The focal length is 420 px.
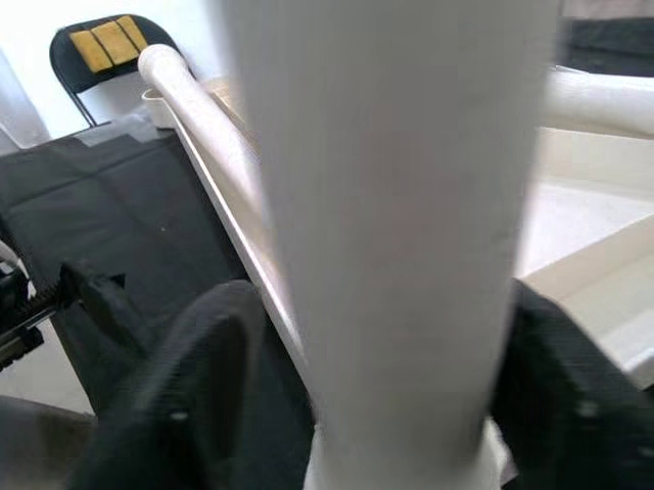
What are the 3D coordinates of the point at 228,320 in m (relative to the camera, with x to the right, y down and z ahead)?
(-0.018, 0.015, 0.075)

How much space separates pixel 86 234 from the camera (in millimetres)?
362

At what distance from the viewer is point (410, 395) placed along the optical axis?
6.4 cm

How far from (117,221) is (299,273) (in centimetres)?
35.9

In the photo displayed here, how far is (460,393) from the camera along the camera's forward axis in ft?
0.215

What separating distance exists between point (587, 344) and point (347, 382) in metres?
0.037

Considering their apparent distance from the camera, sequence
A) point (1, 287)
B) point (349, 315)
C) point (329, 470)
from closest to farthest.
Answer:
1. point (349, 315)
2. point (329, 470)
3. point (1, 287)

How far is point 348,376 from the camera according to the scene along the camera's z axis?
0.215 feet

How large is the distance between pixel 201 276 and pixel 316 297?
0.254m

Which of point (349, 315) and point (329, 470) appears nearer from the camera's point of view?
point (349, 315)

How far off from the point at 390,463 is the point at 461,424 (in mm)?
14

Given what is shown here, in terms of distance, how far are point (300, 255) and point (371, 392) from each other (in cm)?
2.5

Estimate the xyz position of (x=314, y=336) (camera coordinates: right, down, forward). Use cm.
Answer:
(-0.2, 1.6, 6.8)

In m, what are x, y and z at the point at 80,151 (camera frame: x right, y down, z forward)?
(-0.284, -0.102, 0.475)

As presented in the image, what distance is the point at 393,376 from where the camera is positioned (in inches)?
2.44

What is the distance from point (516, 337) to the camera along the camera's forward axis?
0.212 ft

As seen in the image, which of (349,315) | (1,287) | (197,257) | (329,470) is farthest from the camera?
(197,257)

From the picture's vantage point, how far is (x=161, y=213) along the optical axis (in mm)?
367

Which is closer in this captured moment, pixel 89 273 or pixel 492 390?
pixel 492 390

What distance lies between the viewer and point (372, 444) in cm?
7.2

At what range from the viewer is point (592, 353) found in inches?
2.41

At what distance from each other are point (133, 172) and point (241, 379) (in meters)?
0.408

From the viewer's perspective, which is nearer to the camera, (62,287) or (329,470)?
(329,470)
